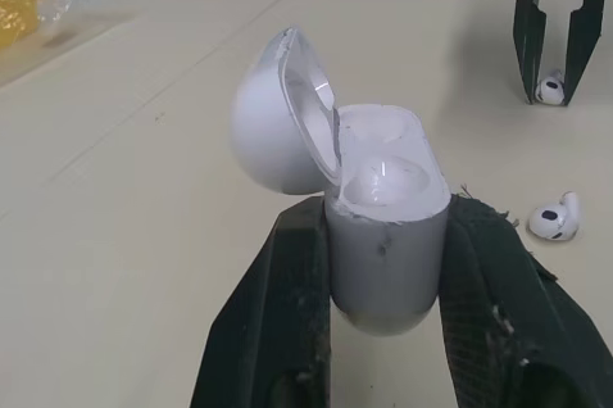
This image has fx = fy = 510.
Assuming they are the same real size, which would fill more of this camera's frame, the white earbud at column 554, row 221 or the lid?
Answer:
The lid
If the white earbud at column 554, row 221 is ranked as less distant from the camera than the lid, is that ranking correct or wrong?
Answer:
Wrong
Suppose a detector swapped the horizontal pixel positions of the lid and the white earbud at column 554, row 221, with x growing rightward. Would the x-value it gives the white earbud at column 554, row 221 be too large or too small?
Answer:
Too small
